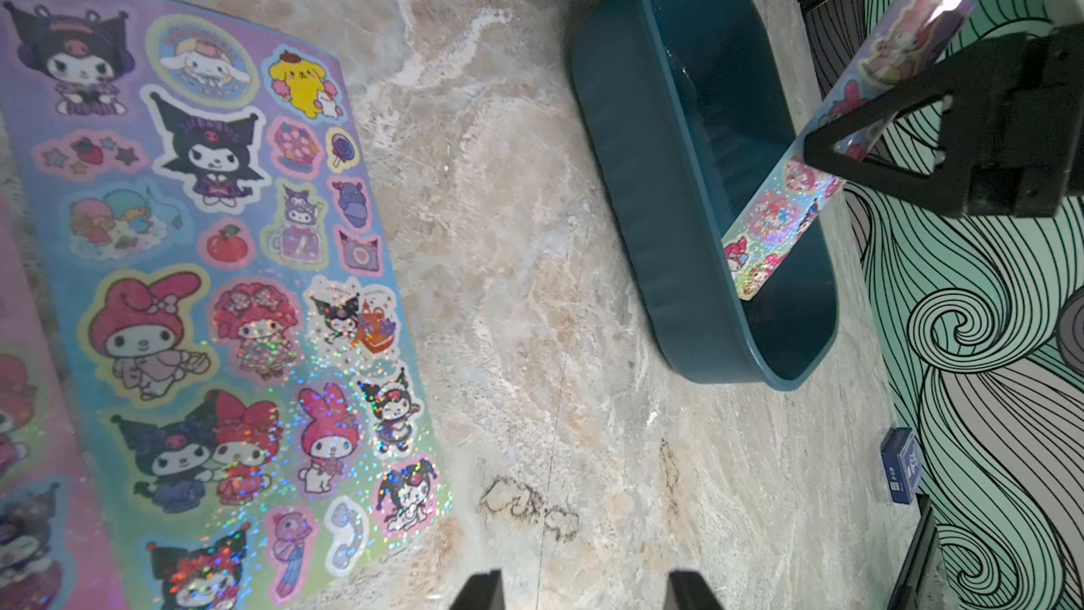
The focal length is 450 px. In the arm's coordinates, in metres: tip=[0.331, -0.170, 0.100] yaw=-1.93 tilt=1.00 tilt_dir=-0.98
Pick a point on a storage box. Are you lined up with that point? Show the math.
Storage box: at (636, 159)
Where the gripper would land if it went straight down: (410, 543)
Error right in the picture: about 0.096 m
Error up in the picture: about 0.177 m
Picture right, in the arm's axes = (cos(yaw), sin(yaw)) = (cos(-1.93), sin(-1.93)) = (-0.352, -0.936)
Picture up, in the arm's axes = (-sin(yaw), cos(yaw)) = (0.936, -0.352)
Move = error right * picture right + error up * picture up = 0.096 * (-0.352, -0.936) + 0.177 * (0.936, -0.352) = (0.132, -0.152) m
Goal = tip + move = (0.331, -0.170) + (0.132, -0.152) = (0.463, -0.322) m
Length of the move = sqrt(0.132^2 + (-0.152)^2) = 0.201 m
Lined up (within 0.02 m)? 0.201 >= 0.02, so no
